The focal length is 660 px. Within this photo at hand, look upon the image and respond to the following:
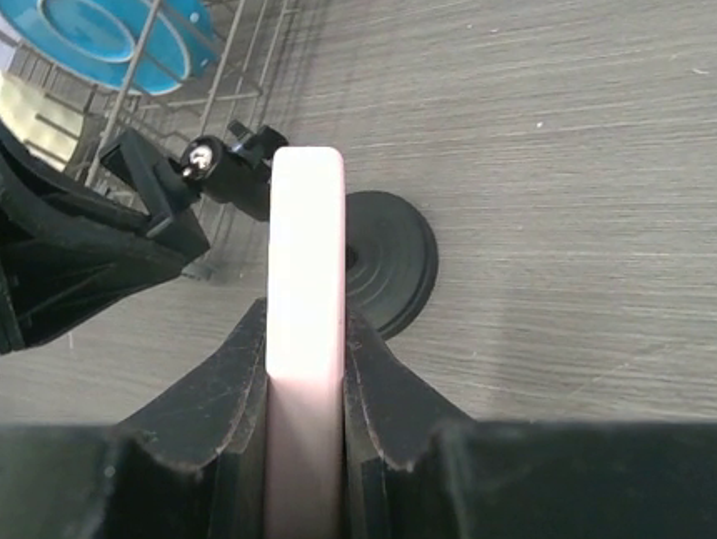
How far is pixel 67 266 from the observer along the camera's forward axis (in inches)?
9.98

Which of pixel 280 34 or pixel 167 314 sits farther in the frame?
pixel 280 34

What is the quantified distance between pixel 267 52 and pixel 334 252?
1.734 ft

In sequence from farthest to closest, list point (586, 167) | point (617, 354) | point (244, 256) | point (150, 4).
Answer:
point (244, 256) → point (150, 4) → point (586, 167) → point (617, 354)

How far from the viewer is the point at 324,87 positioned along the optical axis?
53.9 cm

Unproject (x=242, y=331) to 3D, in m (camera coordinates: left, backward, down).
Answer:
(0.022, -0.122, 0.012)

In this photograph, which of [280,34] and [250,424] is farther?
[280,34]

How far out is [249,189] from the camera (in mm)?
328

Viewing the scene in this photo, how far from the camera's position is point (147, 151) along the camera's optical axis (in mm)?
316

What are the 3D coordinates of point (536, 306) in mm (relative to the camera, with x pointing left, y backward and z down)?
(-105, -397, 22)

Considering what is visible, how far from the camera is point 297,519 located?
9.8 cm

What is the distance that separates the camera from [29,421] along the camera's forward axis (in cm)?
58.7

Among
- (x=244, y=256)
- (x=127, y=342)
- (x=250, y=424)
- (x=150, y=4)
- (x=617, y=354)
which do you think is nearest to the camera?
(x=250, y=424)

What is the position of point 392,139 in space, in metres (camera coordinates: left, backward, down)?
(-0.025, -0.488, -0.098)

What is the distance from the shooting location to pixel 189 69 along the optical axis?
50.7 cm

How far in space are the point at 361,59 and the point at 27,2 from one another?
265 millimetres

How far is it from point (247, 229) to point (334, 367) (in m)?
0.440

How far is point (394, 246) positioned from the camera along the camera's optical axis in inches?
17.38

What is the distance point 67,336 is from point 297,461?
0.565m

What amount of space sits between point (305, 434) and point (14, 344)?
0.663 ft

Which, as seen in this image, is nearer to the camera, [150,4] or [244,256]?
[150,4]

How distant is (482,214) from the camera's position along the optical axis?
1.420 ft

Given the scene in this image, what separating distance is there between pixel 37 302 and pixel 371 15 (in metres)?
0.388
